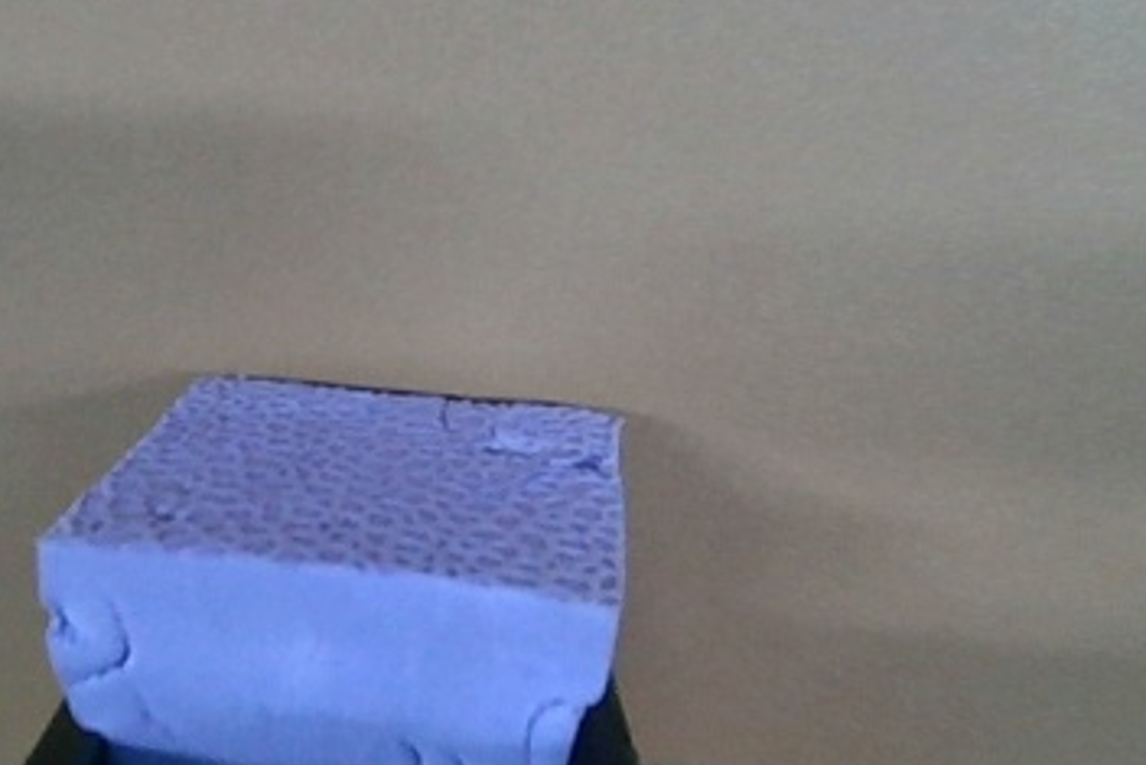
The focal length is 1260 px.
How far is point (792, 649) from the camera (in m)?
0.189
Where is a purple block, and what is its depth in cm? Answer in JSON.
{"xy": [333, 603], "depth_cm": 12.5}
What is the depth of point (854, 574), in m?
0.186
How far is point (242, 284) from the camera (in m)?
0.188
